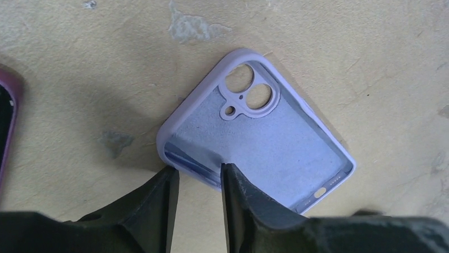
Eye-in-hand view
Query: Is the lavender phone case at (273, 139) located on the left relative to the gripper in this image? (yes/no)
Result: no
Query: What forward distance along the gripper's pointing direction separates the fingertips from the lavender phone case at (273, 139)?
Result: 2cm
